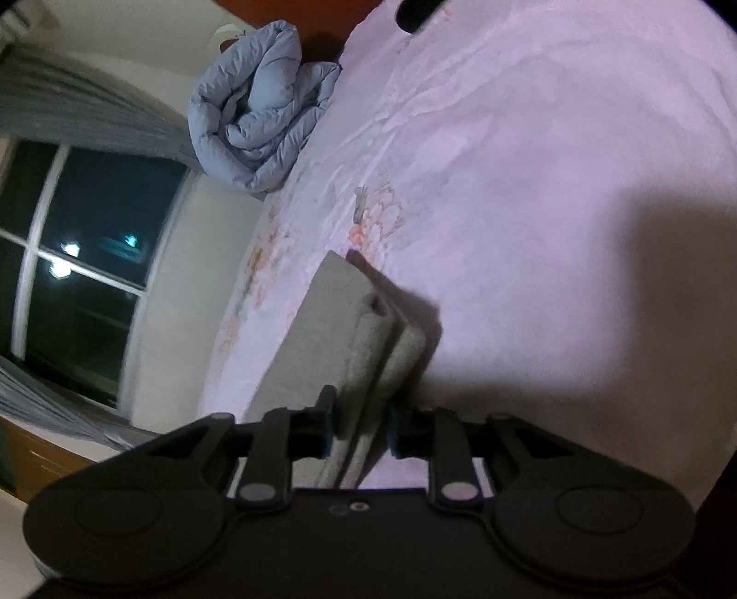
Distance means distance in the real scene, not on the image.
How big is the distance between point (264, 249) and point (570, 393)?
0.672 m

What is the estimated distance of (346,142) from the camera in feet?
1.290

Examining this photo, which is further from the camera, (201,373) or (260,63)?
(201,373)

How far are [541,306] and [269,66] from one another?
891 mm

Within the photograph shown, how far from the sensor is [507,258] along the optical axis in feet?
0.401

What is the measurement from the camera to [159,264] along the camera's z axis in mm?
1613

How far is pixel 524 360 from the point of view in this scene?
104mm

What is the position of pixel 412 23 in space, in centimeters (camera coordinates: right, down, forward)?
(6.4, -36.7, 31.1)

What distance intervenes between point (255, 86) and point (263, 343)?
701 millimetres

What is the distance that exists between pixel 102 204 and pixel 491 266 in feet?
6.890

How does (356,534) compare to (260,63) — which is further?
(260,63)

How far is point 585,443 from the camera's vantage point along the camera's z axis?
7.6cm

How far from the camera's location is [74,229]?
1.404 meters

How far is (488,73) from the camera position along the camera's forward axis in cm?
16.0

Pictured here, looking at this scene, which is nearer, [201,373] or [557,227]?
[557,227]

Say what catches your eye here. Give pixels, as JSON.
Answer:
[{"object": "pants", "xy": [368, 341]}]

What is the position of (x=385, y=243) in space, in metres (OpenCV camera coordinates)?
(0.014, -0.044, 0.206)

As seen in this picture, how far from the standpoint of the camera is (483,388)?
0.115m
